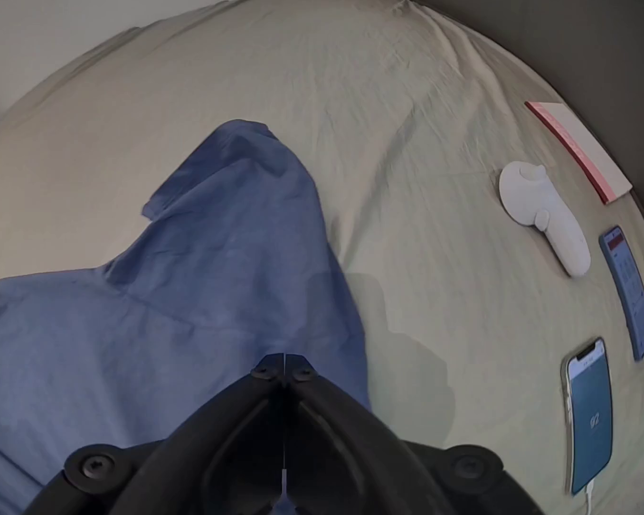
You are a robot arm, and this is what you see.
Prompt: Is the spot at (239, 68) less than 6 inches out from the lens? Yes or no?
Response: No

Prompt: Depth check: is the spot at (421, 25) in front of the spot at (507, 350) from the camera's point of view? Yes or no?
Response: No

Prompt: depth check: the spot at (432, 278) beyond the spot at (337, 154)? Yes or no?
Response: No

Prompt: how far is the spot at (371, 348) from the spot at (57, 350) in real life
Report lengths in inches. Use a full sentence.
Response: The actual distance between the spot at (57, 350) and the spot at (371, 348) is close to 11.3 inches.

